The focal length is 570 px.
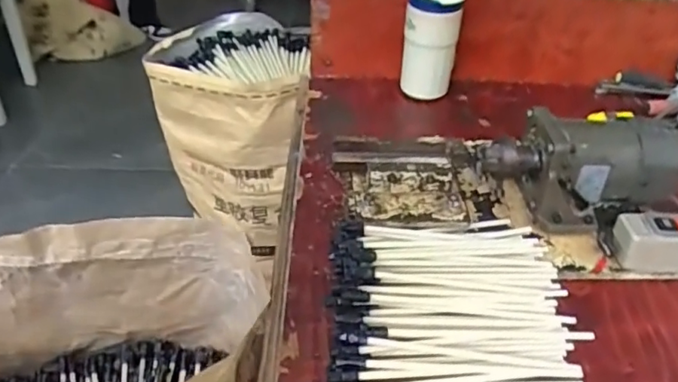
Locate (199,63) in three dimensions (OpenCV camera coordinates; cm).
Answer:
(-25.4, -23.1, 103.9)

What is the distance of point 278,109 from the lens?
3.083 feet

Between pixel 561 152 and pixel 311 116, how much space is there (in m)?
0.392

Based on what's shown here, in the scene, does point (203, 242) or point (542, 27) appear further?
point (542, 27)

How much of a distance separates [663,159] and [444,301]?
0.295m

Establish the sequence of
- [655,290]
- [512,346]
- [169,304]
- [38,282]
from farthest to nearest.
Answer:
[169,304]
[38,282]
[655,290]
[512,346]

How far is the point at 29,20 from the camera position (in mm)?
2474

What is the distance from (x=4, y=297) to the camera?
62.8 centimetres

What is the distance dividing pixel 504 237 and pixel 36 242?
18.27 inches

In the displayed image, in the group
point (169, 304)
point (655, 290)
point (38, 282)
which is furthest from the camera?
point (169, 304)

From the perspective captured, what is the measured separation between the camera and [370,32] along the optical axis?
85.0 cm

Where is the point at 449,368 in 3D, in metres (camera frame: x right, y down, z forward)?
(0.091, 0.146, 0.467)

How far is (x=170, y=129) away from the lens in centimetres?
108.9

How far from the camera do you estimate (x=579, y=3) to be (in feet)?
2.691

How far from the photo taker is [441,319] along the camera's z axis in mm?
503

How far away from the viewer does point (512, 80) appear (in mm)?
915

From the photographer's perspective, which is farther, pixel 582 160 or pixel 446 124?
pixel 446 124

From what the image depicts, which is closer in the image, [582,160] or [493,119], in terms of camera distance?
[582,160]

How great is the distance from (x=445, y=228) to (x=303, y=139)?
0.267 meters

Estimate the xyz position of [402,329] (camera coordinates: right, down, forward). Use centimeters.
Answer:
(5.5, 11.8, 48.6)

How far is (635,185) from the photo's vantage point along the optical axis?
59.8cm

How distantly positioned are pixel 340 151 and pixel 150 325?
0.335m

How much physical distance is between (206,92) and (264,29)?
0.233m
